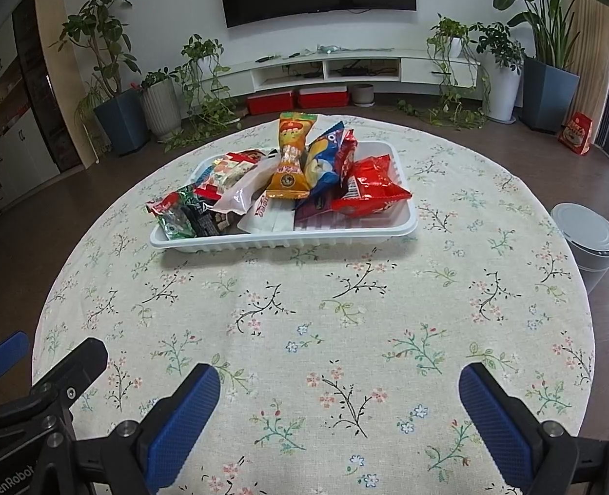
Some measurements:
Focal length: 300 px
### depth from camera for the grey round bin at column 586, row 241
44.1 cm.

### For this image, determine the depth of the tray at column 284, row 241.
28.0 cm.

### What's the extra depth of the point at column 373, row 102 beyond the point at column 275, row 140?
144.8 cm.

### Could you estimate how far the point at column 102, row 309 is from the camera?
28.0 cm.

